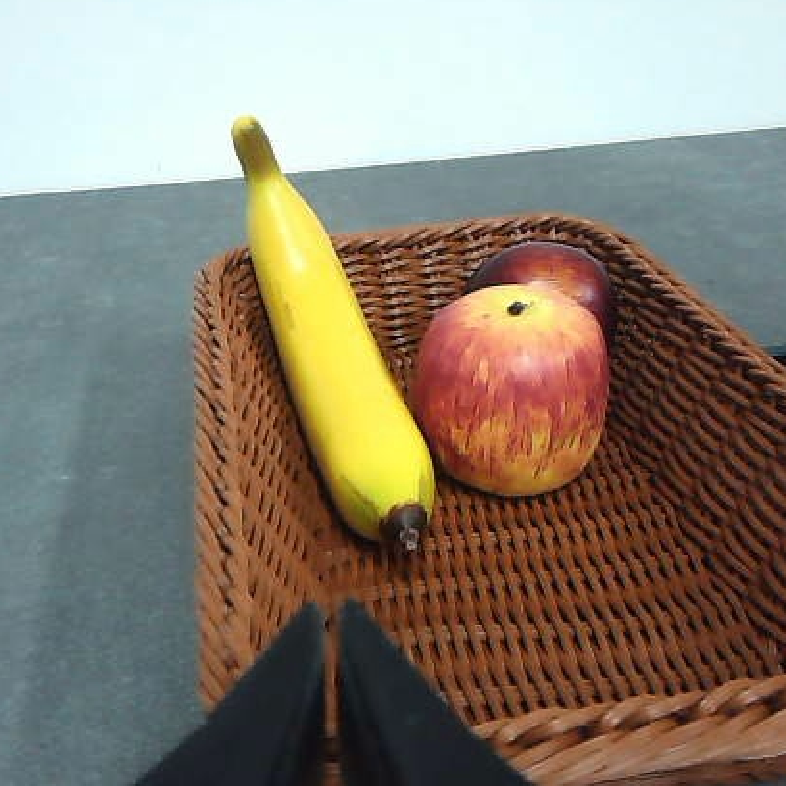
Is the breadth of the yellow banana located at (x=366, y=441) smaller than 20 millimetres?
no
So how far is the yellow banana located at (x=366, y=441) from the wicker basket located at (x=704, y=614)? Roughly is fine.
119 millimetres
open gripper how much for the red apple located at (x=512, y=364)? Roughly is fine.
69 millimetres
